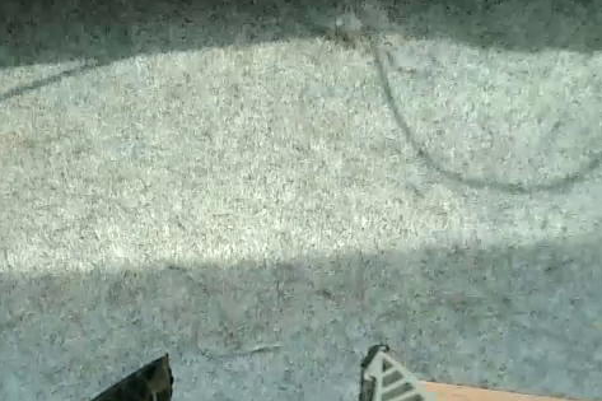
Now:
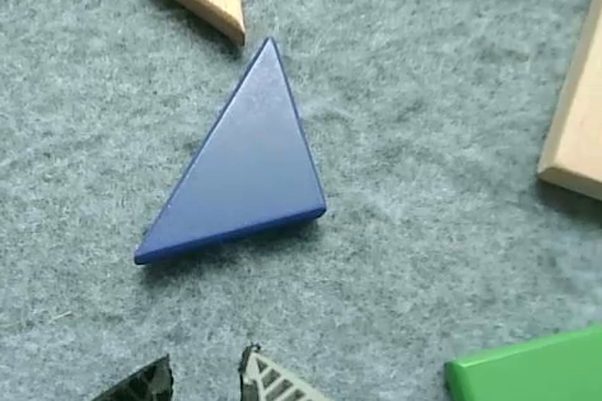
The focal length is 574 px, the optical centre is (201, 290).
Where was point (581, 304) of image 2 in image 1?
out of view
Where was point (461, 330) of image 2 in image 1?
out of view
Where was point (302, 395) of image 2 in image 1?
on the gripper
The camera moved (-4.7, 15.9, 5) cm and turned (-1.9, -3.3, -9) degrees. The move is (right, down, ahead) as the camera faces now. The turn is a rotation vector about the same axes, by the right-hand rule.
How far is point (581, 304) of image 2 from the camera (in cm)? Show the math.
Match in image 1: out of view, so can't triangulate
Depth: about 13.6 cm
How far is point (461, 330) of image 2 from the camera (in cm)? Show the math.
Match in image 1: out of view, so can't triangulate
Depth: about 13.7 cm
